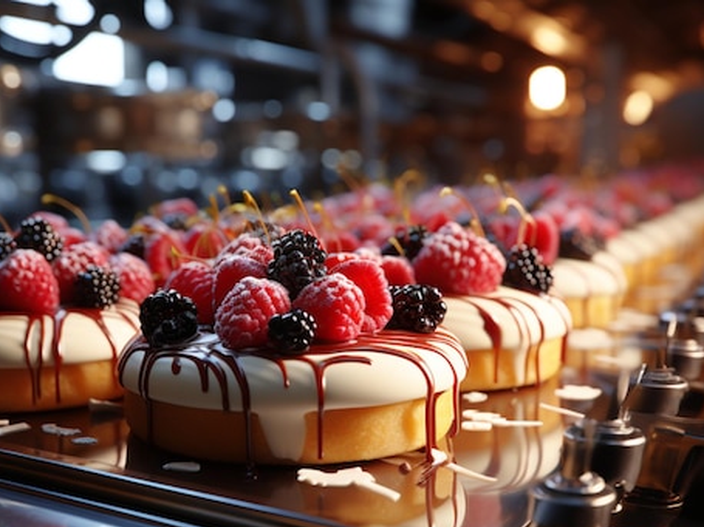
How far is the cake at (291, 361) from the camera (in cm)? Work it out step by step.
Edge pixels: (118, 361), (466, 359)
Real size: about 9.0 cm
Size in pixels = sqrt((466 - 118)^2 + (361 - 359)^2) = 348 px
Focal length: about 1360 px
Distance from the camera = focal length * real size / size in pixels = 1360 * 9.0 / 348 = 35.2 cm
